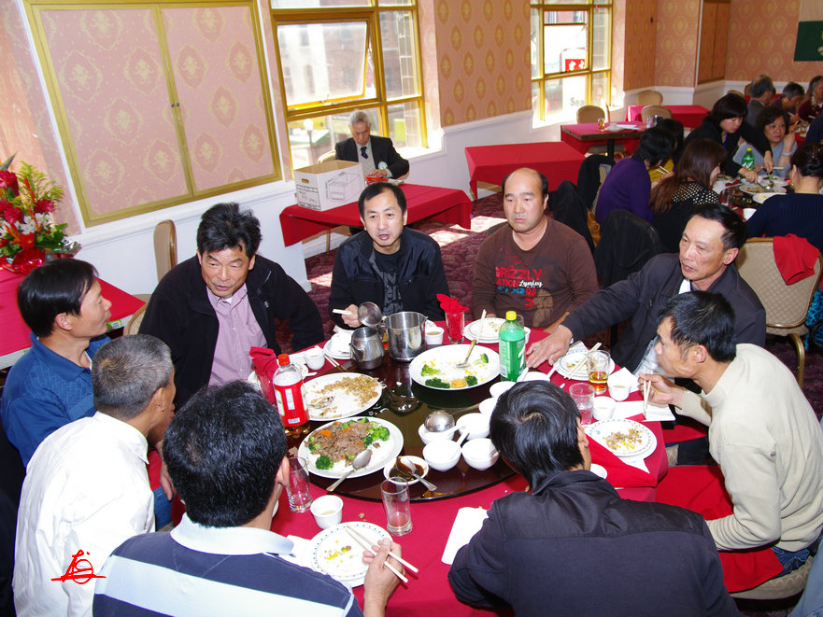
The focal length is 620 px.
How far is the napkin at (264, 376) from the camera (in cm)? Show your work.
Edges: (261, 347), (273, 403)
Real size ≈ 19.7 cm
Apparent size = √((273 - 261)² + (403 - 347)²) = 57 px
Depth = focal length × real size / apparent size = 620 × 19.7 / 57 = 214.3 cm
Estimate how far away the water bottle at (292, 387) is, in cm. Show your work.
Edges: (283, 353), (296, 430)
Real size ≈ 25.0 cm
Apparent size = √((296 - 283)² + (430 - 353)²) = 78 px
Depth = focal length × real size / apparent size = 620 × 25.0 / 78 = 198.7 cm
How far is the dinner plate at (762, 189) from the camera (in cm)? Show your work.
Edges: (739, 187), (786, 191)
Real size ≈ 29.6 cm
Apparent size = √((786 - 739)² + (191 - 187)²) = 47 px
Depth = focal length × real size / apparent size = 620 × 29.6 / 47 = 390.5 cm
